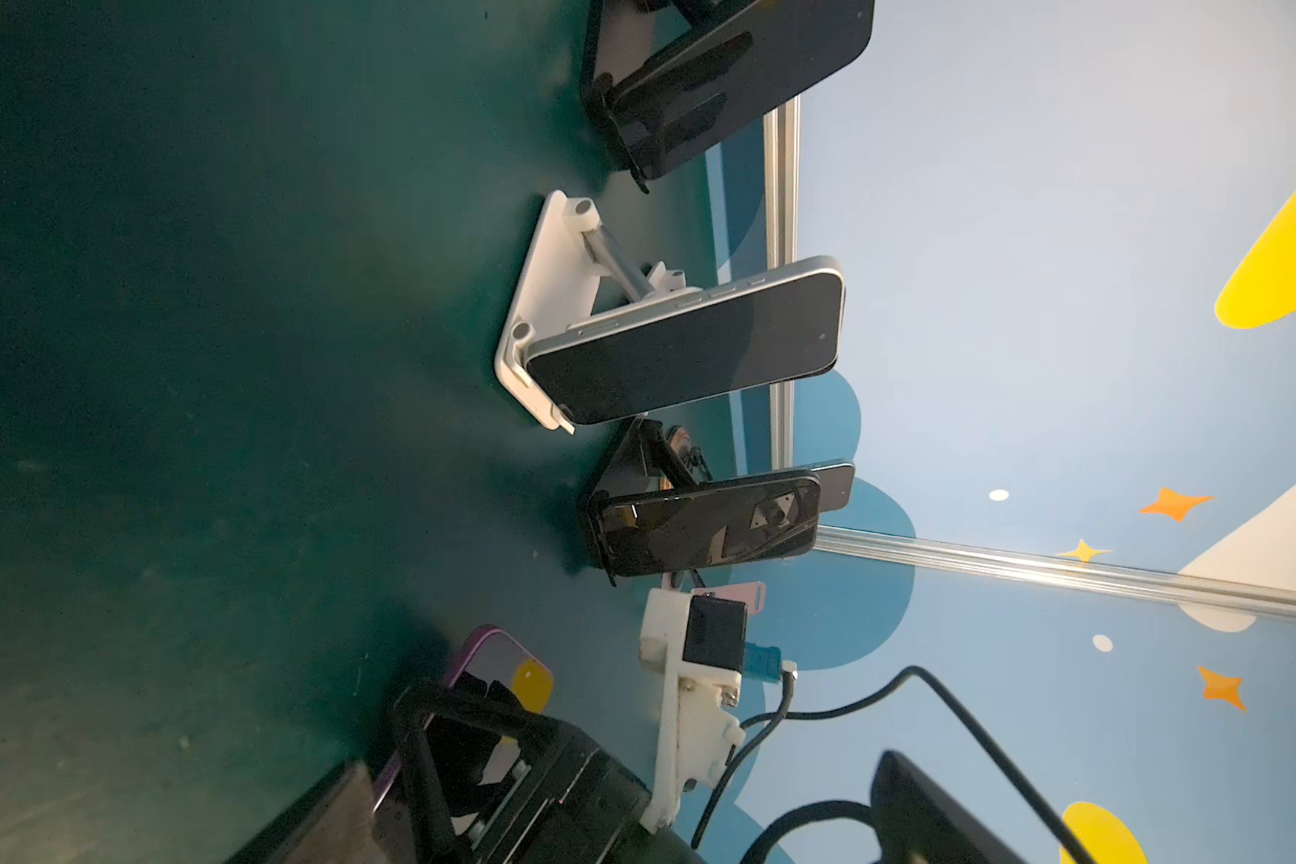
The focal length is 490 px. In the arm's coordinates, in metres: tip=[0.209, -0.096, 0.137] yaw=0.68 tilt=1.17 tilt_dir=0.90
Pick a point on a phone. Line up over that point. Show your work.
Phone: at (660, 352)
Where the gripper would land: (208, 633)
Error right in the picture ≈ 0.160 m
Error up in the picture ≈ 0.070 m
Picture right, in the arm's axes = (cos(yaw), sin(yaw)) = (cos(0.68), sin(0.68)) = (0.778, 0.629)
Picture up, in the arm's axes = (-sin(yaw), cos(yaw)) = (-0.629, 0.778)
Move = error right × picture right + error up × picture up = 0.160 × (0.778, 0.629) + 0.070 × (-0.629, 0.778) = (0.080, 0.155) m
New position = tip + move = (0.209, -0.096) + (0.080, 0.155) = (0.289, 0.059) m
Distance to move = √(0.080² + 0.155²) = 0.174 m
Lined up before the move (within 0.02 m)? 0.174 ≥ 0.02, so no
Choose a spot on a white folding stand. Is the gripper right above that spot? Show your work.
White folding stand: at (571, 256)
Where the gripper would land: (208, 633)
Error right in the picture ≈ 0.192 m
Error up in the picture ≈ 0.118 m
Picture right, in the arm's axes = (cos(yaw), sin(yaw)) = (cos(0.68), sin(0.68)) = (0.778, 0.629)
Picture up, in the arm's axes = (-sin(yaw), cos(yaw)) = (-0.629, 0.778)
Move = error right × picture right + error up × picture up = 0.192 × (0.778, 0.629) + 0.118 × (-0.629, 0.778) = (0.075, 0.213) m
New position = tip + move = (0.209, -0.096) + (0.075, 0.213) = (0.284, 0.117) m
Distance to move = √(0.075² + 0.213²) = 0.226 m
Lined up (within 0.02 m)? 0.226 ≥ 0.02, so no
